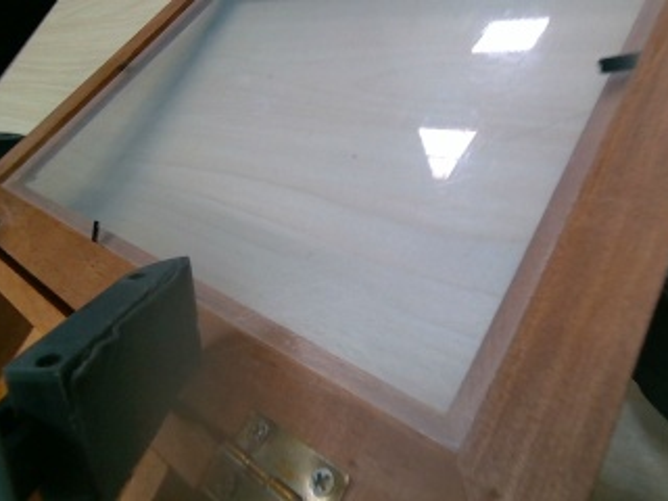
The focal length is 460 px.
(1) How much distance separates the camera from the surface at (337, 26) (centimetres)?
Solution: 20.6 cm
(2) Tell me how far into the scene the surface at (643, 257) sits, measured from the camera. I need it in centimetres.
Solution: 6.3 cm
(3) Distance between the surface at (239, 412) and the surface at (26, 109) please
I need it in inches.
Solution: 15.2 in
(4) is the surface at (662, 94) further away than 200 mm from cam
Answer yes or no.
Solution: no
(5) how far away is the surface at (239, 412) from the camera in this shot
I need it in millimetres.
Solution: 80 mm
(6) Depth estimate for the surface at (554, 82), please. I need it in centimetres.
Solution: 13.7 cm
